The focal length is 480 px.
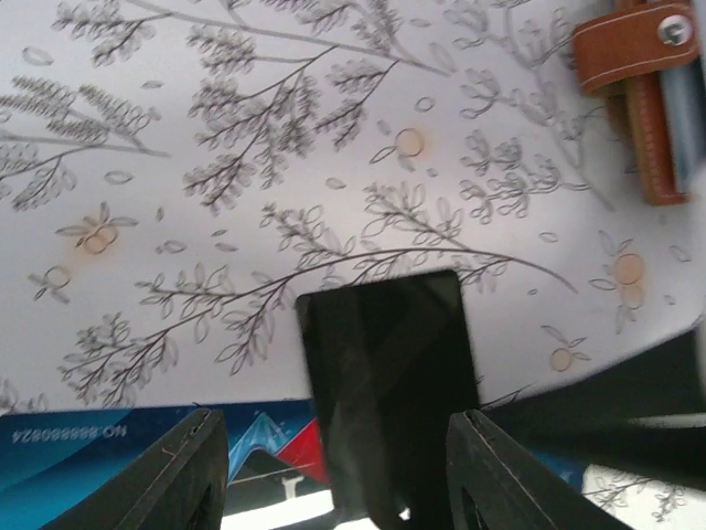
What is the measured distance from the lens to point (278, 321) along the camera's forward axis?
0.14 m

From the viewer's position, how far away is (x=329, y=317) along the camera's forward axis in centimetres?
14.2

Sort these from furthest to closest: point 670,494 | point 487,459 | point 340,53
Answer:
point 670,494 → point 340,53 → point 487,459

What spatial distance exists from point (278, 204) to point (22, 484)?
0.326 feet

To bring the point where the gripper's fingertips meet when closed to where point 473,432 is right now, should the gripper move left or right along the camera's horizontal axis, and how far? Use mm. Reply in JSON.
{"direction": "right", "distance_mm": 24}

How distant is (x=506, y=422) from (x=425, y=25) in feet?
0.41

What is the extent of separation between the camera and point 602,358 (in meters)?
0.17

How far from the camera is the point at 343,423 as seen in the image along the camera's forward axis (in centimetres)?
14.2

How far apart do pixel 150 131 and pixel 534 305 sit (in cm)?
13.1

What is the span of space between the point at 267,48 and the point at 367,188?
51 millimetres

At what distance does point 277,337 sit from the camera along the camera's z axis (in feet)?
0.45

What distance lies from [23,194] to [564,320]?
169mm

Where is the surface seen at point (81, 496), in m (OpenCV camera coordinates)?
(-0.072, 0.061, 0.121)

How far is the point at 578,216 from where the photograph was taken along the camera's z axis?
0.17 meters

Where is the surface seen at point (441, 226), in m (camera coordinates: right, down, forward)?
(0.028, -0.012, 0.154)

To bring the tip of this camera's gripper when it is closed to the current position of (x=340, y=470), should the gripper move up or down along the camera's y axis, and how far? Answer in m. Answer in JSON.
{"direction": "down", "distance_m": 0.027}

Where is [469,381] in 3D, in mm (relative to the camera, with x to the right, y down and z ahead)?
(37, 37, 155)

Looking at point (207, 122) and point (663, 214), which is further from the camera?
point (663, 214)

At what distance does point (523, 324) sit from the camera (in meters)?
0.16

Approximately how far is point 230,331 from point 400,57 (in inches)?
3.91

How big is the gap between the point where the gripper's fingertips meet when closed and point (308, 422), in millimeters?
47

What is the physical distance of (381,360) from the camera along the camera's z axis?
0.15 m

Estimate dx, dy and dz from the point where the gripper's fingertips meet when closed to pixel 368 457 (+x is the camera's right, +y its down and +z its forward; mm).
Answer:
(7, 24, 49)

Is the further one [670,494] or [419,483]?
[670,494]

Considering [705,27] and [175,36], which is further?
[705,27]

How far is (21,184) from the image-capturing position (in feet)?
0.39

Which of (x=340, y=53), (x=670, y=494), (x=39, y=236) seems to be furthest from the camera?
(x=670, y=494)
